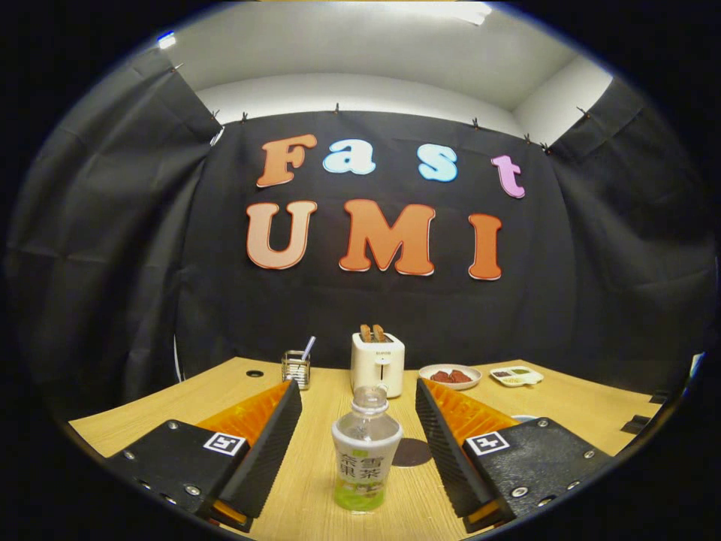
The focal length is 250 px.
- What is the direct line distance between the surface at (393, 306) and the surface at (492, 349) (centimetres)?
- 45.4 centimeters
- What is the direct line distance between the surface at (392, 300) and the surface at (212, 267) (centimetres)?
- 70.9 centimeters
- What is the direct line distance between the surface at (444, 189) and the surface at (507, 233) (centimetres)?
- 33.9 centimeters
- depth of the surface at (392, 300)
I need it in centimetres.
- 82.9 centimeters
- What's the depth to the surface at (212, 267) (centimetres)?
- 85.6 centimeters
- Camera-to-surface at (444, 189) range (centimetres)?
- 91.5 centimeters
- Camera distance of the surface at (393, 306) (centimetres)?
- 82.6 centimeters
